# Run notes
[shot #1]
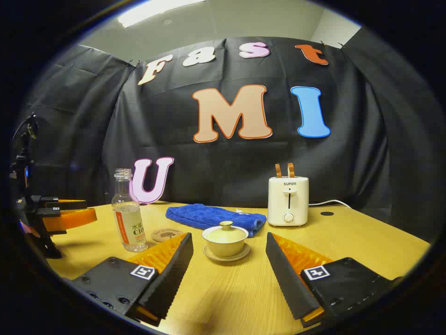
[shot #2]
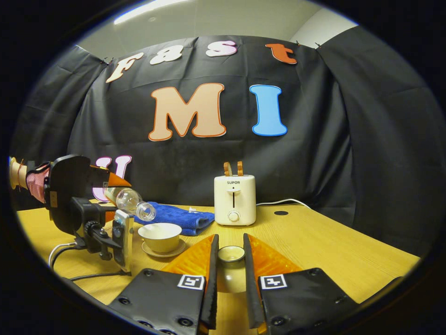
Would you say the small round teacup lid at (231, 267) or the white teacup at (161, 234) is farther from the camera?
the white teacup

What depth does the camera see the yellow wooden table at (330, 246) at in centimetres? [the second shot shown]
20.6cm

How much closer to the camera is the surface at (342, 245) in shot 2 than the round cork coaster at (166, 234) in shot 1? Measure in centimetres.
15.8cm

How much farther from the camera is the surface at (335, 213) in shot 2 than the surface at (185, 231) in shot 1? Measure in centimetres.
13.8cm

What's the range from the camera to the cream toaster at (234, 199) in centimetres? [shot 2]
41.6cm

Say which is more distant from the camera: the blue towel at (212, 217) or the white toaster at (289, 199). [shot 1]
the blue towel

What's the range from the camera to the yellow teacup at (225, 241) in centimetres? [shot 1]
23.0cm

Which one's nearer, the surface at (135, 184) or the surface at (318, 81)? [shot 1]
the surface at (318, 81)

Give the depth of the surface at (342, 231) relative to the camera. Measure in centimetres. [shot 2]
25.2cm

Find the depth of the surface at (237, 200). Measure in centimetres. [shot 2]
41.4cm

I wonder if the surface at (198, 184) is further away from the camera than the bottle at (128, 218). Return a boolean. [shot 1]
true

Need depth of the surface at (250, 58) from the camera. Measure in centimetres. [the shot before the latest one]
68.7cm

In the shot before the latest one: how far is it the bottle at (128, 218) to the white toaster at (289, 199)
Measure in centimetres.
41.1cm

